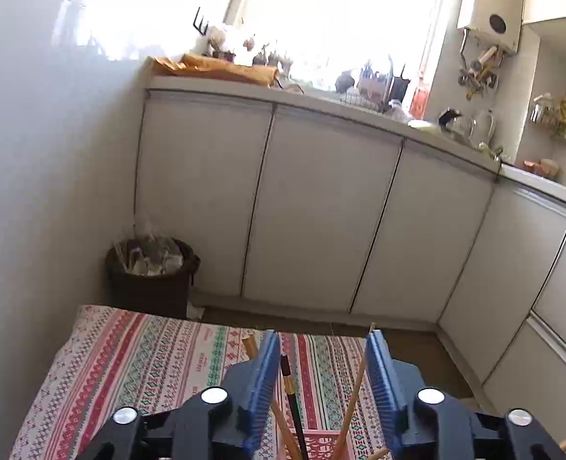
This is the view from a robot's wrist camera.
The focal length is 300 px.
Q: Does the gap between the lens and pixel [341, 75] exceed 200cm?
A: No.
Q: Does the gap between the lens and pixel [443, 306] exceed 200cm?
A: No.
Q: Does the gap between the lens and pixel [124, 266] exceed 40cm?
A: Yes.
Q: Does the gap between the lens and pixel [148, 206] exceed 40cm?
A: Yes.
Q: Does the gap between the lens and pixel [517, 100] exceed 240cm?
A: No.
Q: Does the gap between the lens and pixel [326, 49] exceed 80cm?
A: Yes.
